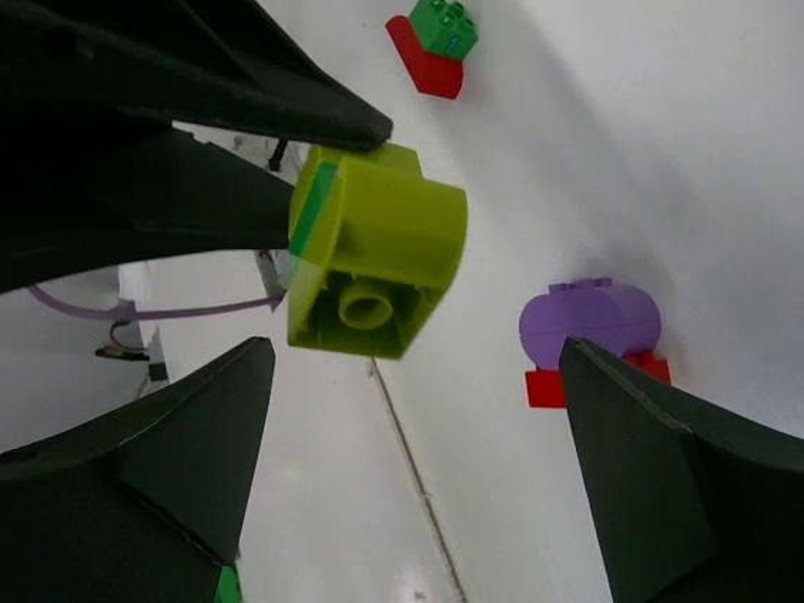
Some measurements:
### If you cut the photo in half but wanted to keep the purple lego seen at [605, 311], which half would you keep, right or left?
right

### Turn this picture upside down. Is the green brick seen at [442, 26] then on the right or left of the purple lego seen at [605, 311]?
right

